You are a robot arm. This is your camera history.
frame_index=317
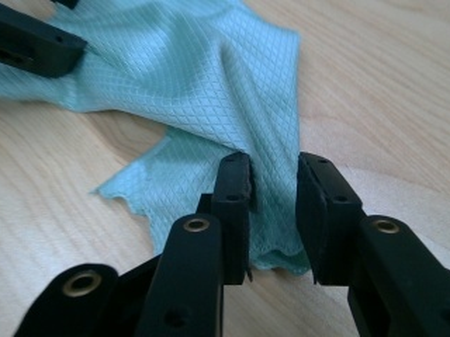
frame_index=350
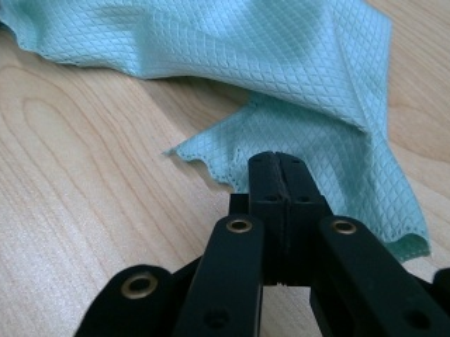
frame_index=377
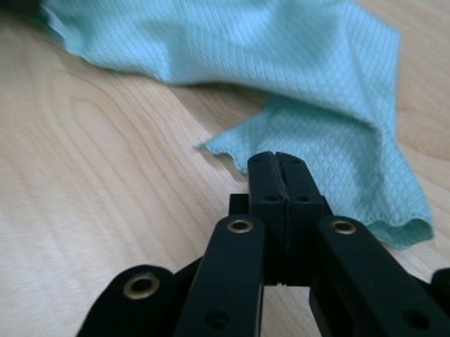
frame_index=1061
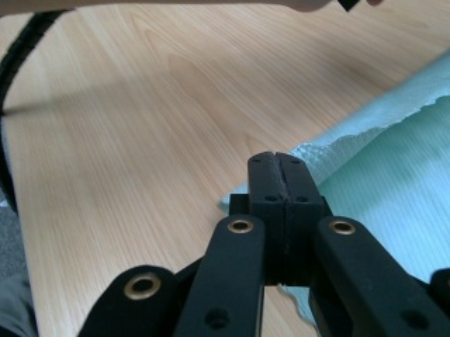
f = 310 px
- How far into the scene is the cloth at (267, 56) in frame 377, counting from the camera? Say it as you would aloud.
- Thirteen centimetres.
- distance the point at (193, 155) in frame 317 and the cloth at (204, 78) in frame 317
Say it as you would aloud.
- Three centimetres.
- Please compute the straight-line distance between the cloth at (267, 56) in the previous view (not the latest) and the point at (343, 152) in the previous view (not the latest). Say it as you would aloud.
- Five centimetres.
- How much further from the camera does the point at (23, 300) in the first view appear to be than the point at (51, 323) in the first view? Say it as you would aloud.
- Seven centimetres.
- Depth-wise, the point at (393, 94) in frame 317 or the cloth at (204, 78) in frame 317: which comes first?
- The cloth at (204, 78) in frame 317.
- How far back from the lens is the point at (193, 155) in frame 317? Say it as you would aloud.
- Twelve centimetres.
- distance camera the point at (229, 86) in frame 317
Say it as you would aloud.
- Eleven centimetres.
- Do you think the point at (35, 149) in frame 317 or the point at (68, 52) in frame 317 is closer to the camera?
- The point at (68, 52) in frame 317.
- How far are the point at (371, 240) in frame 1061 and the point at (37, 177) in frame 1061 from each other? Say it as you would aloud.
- Twenty centimetres.
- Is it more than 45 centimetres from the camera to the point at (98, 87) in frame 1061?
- No.
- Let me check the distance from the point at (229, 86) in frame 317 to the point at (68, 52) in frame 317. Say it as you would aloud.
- Six centimetres.
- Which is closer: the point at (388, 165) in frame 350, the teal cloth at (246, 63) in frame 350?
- The point at (388, 165) in frame 350.
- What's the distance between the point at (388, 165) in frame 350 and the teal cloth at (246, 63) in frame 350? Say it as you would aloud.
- Six centimetres.
